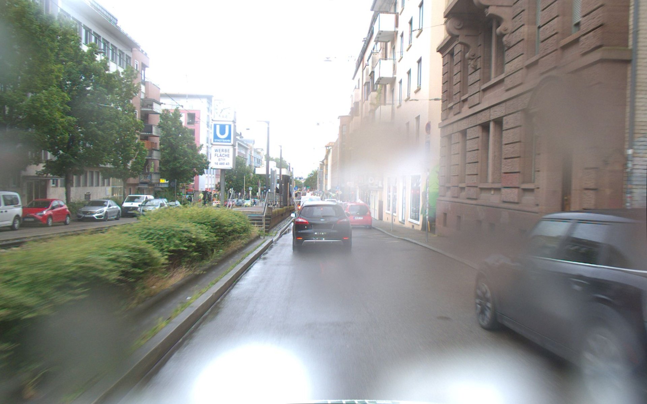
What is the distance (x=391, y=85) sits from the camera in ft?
132

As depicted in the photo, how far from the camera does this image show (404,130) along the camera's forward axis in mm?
34413

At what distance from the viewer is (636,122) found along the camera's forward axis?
10894 millimetres

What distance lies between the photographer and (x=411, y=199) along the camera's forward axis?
104ft

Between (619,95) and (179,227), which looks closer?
(179,227)

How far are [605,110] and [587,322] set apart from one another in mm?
7861

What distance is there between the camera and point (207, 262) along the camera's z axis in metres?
11.0

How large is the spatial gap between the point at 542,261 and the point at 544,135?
8714mm

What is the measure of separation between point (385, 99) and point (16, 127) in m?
27.1

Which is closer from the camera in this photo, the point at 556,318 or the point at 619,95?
the point at 556,318

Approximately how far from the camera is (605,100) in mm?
10912

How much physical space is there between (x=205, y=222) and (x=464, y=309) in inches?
233

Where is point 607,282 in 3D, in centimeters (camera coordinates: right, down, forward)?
(215, 62, 420)

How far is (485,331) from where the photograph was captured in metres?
6.51

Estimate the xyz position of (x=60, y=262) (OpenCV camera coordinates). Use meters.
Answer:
(-2.37, 0.54, 4.81)

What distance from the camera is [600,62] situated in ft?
36.2

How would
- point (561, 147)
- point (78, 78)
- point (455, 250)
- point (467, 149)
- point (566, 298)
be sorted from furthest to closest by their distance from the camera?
point (78, 78), point (467, 149), point (455, 250), point (561, 147), point (566, 298)

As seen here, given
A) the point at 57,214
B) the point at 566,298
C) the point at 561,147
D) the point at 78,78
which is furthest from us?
the point at 78,78

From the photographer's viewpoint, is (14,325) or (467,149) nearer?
(14,325)

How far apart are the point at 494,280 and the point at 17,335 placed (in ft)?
15.9

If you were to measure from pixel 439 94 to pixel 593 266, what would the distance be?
77.5 feet

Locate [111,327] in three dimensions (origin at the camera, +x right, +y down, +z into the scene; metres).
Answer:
(-2.16, 1.22, 5.40)

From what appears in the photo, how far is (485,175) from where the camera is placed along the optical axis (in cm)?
1883
